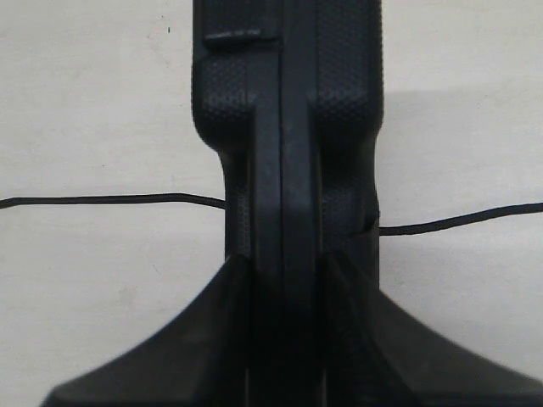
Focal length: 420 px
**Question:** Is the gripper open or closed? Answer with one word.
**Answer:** Closed

**Question:** Point 479,300 vs the point near 283,126: is the first one farther from the camera?
**Answer:** yes

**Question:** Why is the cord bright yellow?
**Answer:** It isn't yellow; it's black.

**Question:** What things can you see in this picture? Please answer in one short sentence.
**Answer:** A dark gripper and a thin cord over a pale surface.

